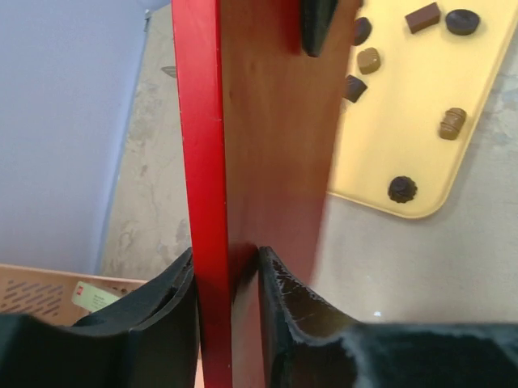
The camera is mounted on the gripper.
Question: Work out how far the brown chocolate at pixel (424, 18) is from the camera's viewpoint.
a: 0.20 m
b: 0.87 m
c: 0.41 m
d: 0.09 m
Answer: c

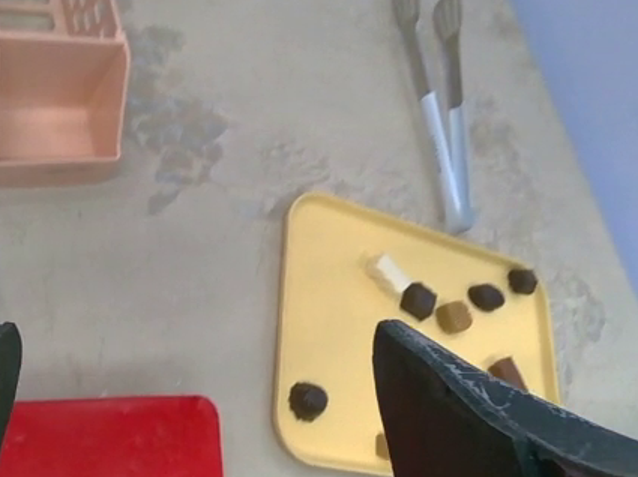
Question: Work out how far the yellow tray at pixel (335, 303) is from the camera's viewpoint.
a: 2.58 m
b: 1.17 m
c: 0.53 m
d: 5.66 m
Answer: c

